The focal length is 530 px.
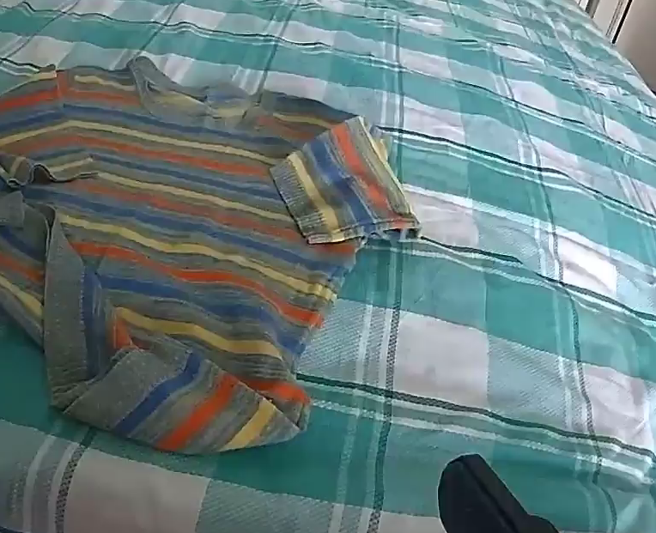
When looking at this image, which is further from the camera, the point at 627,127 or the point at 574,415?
the point at 627,127

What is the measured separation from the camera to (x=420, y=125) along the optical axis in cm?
59.8

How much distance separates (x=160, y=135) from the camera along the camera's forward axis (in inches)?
19.86

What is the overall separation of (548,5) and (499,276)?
1.156 metres

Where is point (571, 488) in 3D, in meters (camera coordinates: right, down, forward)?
(0.173, 0.143, 0.311)

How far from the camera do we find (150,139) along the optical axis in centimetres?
49.7

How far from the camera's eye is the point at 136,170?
1.504 feet

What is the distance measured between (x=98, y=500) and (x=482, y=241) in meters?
0.388

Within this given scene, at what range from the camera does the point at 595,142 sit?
0.686m

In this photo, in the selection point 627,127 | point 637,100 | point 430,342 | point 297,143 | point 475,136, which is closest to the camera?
point 430,342

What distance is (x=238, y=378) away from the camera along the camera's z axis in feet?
0.989

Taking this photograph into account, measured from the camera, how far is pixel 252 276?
0.386 meters

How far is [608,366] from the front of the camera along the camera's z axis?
416mm

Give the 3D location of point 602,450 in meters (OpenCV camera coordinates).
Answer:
(0.217, 0.131, 0.348)

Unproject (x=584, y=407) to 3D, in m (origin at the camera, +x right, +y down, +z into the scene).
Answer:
(0.209, 0.104, 0.376)

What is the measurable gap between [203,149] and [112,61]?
0.760 feet

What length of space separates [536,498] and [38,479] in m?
0.304

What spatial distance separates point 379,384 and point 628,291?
0.322 m

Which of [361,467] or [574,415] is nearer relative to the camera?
[361,467]

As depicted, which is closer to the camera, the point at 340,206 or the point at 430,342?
the point at 430,342

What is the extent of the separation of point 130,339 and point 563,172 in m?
0.531

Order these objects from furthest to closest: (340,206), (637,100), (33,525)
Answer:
(637,100), (340,206), (33,525)

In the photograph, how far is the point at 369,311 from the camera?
395 mm
